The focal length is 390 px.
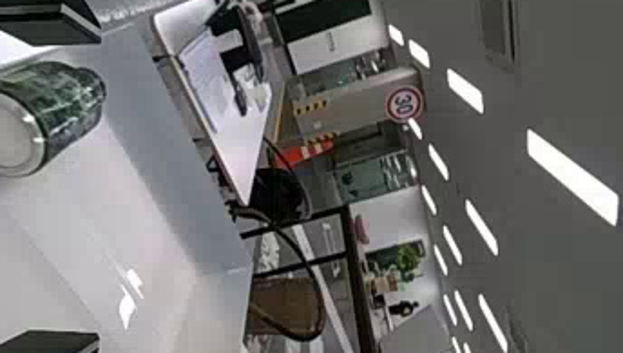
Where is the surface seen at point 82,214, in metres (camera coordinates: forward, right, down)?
(0.360, -0.219, 0.036)

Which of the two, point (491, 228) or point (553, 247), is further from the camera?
point (491, 228)

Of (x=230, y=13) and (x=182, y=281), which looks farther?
(x=230, y=13)

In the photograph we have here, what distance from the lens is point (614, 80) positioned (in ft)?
8.659

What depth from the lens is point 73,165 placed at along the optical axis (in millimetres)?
369

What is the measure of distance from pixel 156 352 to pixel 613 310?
422.1cm

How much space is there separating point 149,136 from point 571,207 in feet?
13.420

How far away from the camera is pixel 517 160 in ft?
14.714

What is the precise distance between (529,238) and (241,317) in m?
5.093

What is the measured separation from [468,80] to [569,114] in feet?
7.146

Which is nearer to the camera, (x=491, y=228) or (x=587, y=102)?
(x=587, y=102)

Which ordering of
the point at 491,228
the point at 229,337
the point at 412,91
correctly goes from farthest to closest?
the point at 491,228 → the point at 412,91 → the point at 229,337

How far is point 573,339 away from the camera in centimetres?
437.0

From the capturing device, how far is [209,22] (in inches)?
51.35

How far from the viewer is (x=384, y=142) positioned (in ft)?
30.164

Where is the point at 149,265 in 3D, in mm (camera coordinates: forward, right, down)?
(438, -187, 102)

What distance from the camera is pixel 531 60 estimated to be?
3.564 m

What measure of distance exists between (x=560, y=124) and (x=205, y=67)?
328.4 centimetres

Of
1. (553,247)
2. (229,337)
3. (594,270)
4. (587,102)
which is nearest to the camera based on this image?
(229,337)

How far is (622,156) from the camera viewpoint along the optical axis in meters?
2.784

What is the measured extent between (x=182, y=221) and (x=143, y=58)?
209mm

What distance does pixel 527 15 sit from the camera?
3.414 m

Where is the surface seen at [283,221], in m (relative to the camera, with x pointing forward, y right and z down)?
(1.846, -0.135, 0.215)
